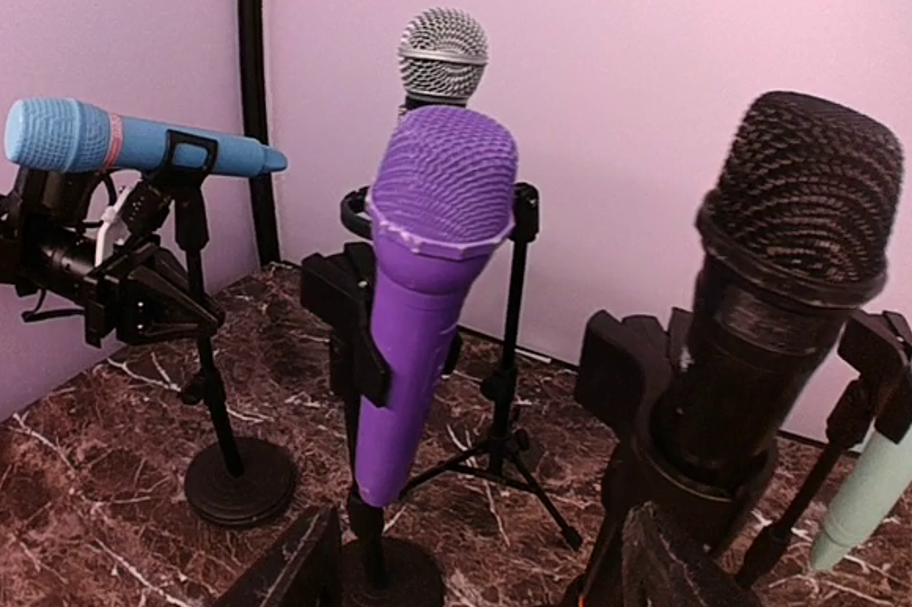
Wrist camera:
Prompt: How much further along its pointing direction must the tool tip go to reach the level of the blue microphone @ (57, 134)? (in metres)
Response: 0.168 metres

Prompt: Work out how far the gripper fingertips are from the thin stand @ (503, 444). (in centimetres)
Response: 40.4 centimetres

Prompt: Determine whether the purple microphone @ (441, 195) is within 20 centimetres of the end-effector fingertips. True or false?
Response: true

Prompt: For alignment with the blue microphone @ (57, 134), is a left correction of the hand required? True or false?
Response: true

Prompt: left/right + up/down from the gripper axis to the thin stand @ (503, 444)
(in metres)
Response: 0.020 metres right / 0.272 metres down

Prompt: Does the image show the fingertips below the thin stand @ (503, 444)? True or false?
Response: true

